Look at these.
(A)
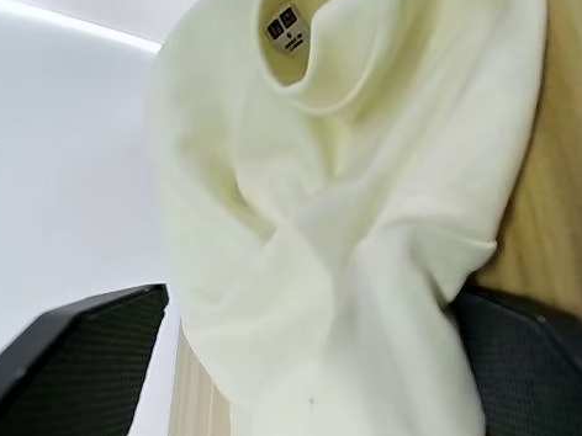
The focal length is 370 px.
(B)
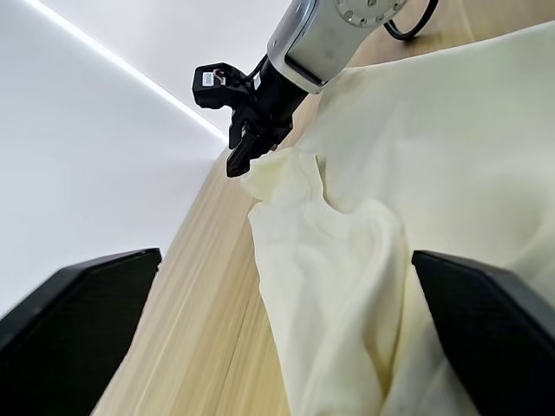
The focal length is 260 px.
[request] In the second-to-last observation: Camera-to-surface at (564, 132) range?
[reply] 3 inches.
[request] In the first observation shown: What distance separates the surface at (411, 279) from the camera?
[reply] 3 inches.
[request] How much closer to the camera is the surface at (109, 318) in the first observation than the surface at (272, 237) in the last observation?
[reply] 7 inches.
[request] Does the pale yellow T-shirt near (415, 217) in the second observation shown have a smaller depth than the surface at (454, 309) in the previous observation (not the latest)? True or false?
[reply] False.
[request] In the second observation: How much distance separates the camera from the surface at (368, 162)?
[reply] 9 inches.
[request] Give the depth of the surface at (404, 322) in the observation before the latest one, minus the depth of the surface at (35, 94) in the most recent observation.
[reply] -21 inches.
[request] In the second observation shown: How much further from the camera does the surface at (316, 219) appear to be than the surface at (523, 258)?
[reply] 4 inches.
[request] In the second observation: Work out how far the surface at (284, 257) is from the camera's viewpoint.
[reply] 9 inches.
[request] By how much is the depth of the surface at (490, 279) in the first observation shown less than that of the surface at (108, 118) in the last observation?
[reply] 25 inches.
